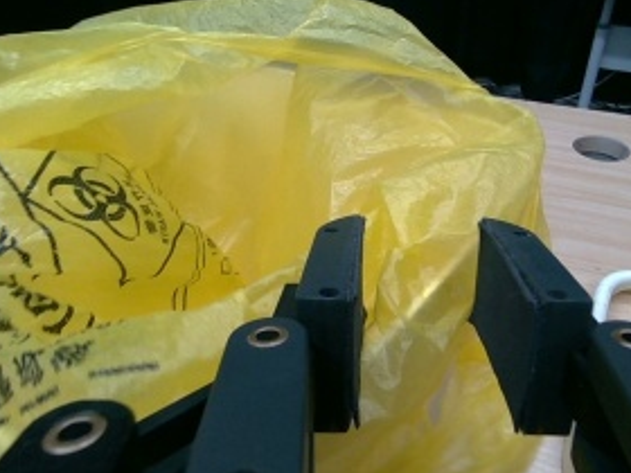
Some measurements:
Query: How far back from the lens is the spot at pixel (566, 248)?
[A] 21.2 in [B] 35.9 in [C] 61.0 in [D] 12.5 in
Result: [D]
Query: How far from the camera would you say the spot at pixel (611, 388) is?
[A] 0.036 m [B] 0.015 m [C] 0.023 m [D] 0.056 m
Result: [D]
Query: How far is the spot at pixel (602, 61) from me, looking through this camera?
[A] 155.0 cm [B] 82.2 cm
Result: [A]
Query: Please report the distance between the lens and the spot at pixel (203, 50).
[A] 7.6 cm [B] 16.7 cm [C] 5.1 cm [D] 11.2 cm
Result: [B]
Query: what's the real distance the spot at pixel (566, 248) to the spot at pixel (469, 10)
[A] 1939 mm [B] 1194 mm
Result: [A]
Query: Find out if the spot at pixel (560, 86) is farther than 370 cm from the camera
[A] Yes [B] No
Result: [B]
